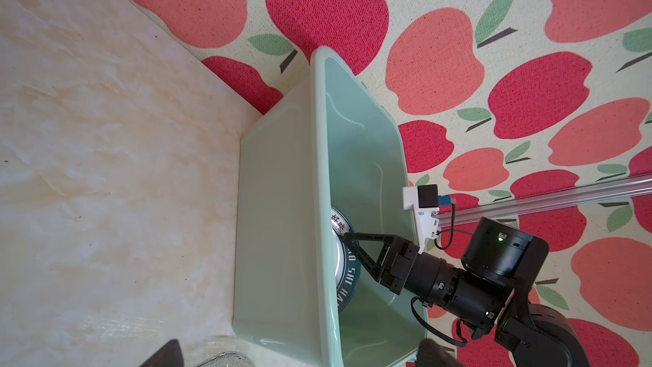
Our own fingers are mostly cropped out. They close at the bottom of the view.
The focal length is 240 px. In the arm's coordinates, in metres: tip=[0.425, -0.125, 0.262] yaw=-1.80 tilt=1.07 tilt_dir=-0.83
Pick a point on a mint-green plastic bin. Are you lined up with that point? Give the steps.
Mint-green plastic bin: at (321, 151)
Spot straight below the gripper: (128, 323)
Gap right in the picture ≈ 0.095 m
Gap up in the picture ≈ 0.156 m
Picture right, in the arm's axes = (cos(yaw), sin(yaw)) = (cos(-1.80), sin(-1.80)) = (-0.227, -0.974)
Picture up, in the arm's axes = (-sin(yaw), cos(yaw)) = (0.974, -0.227)
Move = gap right × picture right + gap up × picture up = 0.095 × (-0.227, -0.974) + 0.156 × (0.974, -0.227) = (0.130, -0.128) m
Goal = tip + move = (0.425, -0.125) + (0.130, -0.128) = (0.555, -0.253) m
Length of the move = √(0.130² + (-0.128)²) = 0.182 m
Lined up (within 0.02 m)? 0.182 ≥ 0.02, so no
